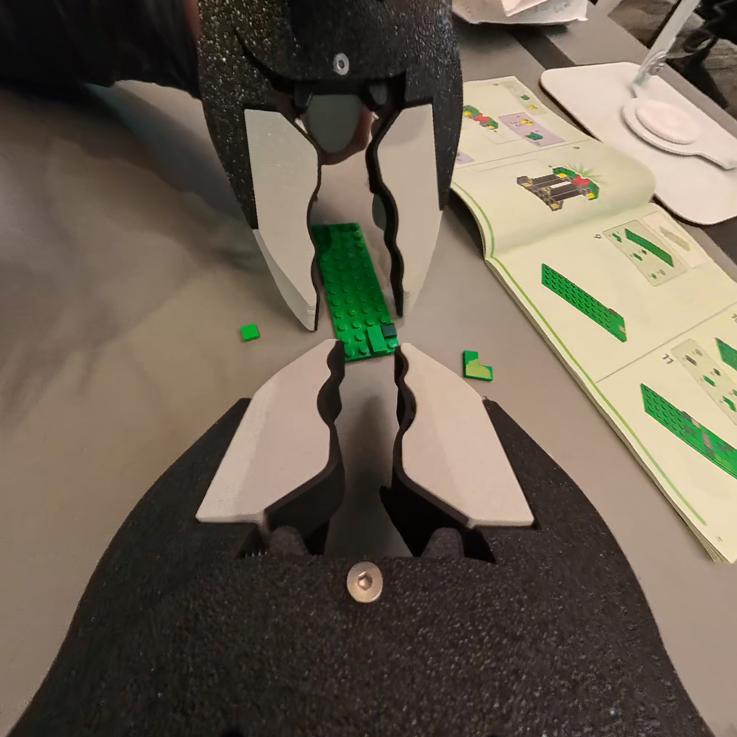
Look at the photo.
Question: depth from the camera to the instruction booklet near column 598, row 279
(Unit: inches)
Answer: About 8.4 inches

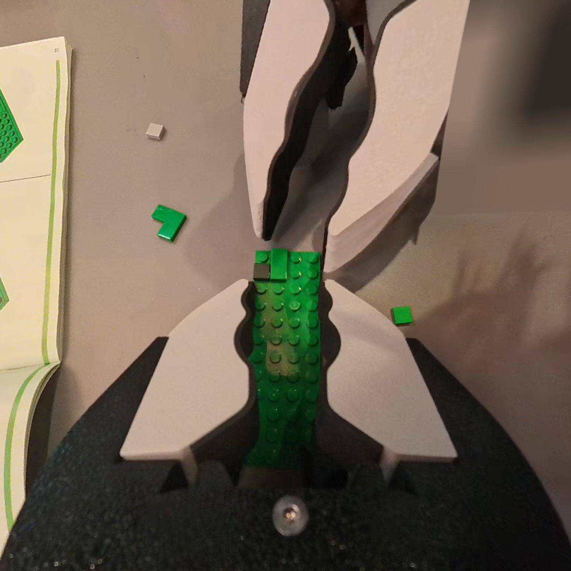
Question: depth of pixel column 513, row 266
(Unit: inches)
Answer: About 5.9 inches

